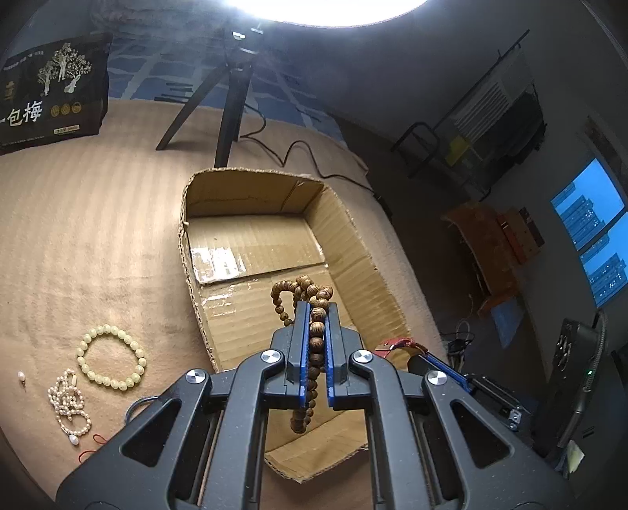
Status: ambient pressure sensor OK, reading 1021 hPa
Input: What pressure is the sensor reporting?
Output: 1021 hPa
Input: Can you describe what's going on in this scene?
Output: A gripper with two dark jaws and blue pads is holding a string of brown beads over a shallow cardboard box. The box sits on a tan, cloth-like surface with pale beaded jewelry to its left and a lit lamp on a tripod behind it. In the background on the right there is a rack, some furniture and a window showing tall buildings.
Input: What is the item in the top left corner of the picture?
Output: A black package with tree drawings
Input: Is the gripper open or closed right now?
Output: Nearly closed, gripping brown beads
Input: Compute the depth of the open cardboard box seen at x=345, y=235 in camera coordinates. Use inches. Round it. Format: JSON
Output: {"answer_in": 11}
